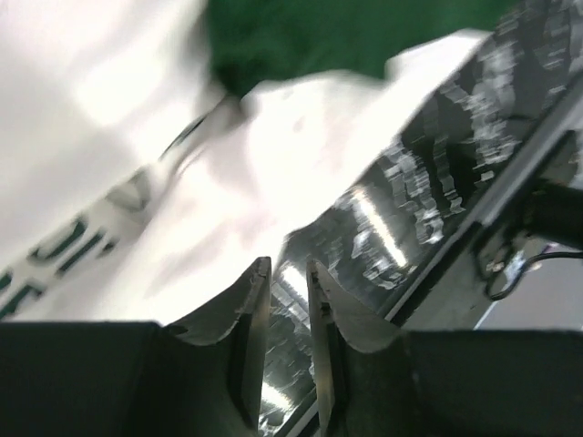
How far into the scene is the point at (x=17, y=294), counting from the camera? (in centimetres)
16.3 centimetres.
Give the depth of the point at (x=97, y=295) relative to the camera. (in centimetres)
17.6 centimetres.
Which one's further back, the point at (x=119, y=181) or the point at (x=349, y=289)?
The point at (x=349, y=289).
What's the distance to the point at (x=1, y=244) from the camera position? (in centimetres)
14.9 centimetres.
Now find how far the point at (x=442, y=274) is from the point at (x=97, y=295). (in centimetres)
30.7 centimetres.
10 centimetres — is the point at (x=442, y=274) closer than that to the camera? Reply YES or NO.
NO.
